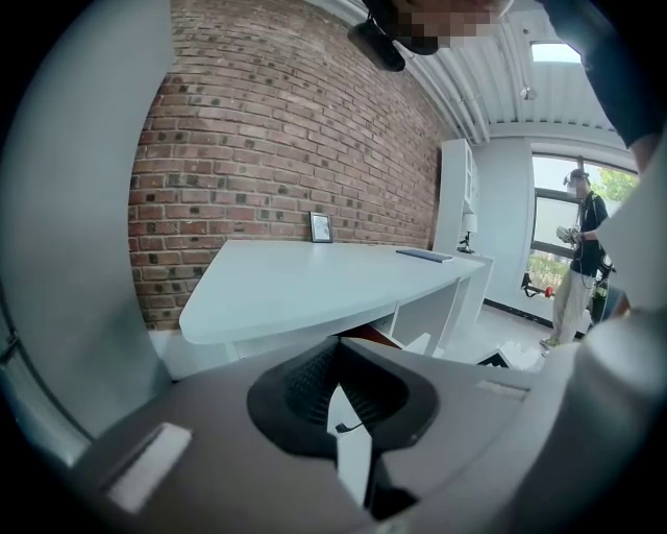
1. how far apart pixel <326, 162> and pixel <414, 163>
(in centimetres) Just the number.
85.7
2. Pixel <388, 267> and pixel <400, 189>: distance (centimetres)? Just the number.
95.9
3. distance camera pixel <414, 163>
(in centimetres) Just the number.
109.1
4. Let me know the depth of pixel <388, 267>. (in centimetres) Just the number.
36.1
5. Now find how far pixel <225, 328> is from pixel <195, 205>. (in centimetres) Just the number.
62.0
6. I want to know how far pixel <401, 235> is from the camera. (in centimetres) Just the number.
118.3
